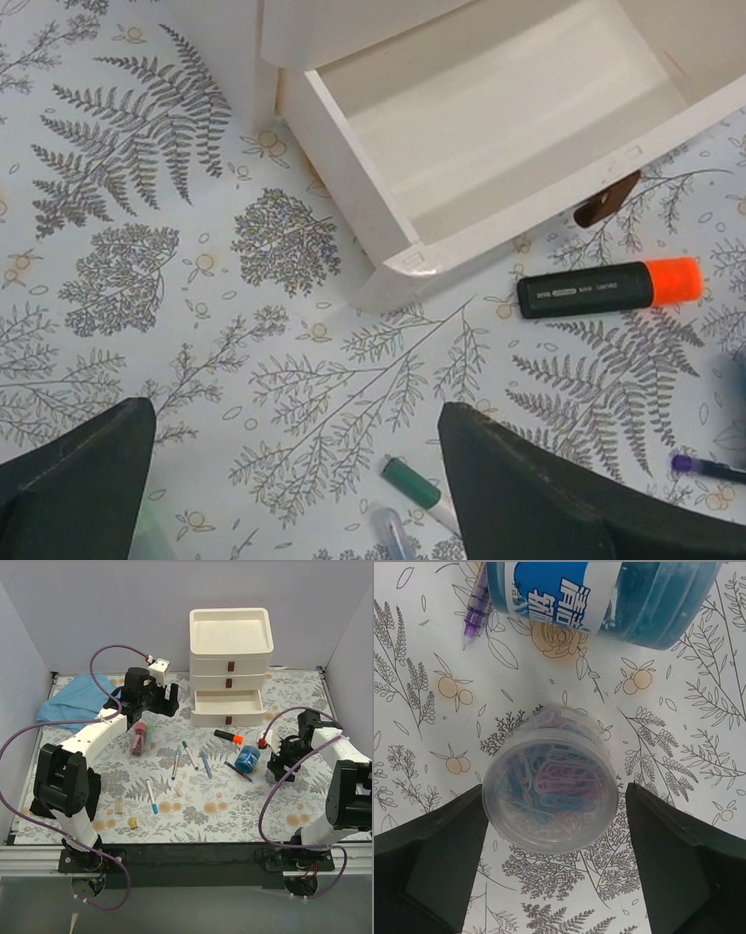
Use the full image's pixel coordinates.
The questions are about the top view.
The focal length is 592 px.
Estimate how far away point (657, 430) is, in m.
0.33
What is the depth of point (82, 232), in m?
0.32
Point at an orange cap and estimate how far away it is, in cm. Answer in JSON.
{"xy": [676, 280], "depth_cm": 33.3}
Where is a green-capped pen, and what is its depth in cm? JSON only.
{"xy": [411, 485], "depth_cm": 30.6}
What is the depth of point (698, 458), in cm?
33.4
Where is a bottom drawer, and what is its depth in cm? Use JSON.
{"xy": [539, 112], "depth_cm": 35.0}
